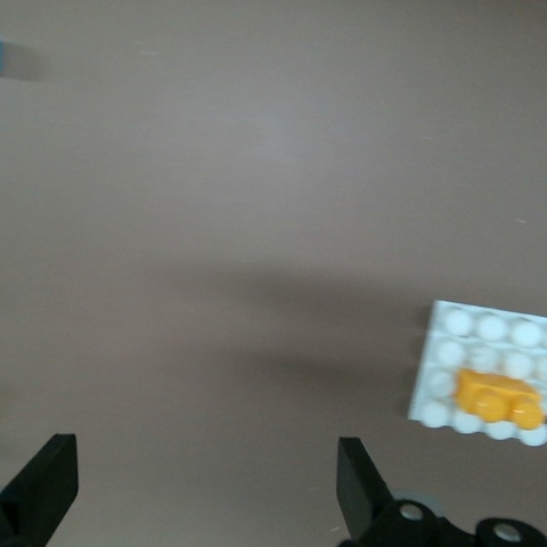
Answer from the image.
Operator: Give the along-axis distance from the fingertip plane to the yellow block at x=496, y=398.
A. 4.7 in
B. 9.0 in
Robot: B
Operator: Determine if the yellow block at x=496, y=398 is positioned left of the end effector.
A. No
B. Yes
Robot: A
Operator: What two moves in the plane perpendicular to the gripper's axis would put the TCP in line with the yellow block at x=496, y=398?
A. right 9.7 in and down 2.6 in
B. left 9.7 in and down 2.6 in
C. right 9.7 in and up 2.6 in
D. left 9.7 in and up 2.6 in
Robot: A
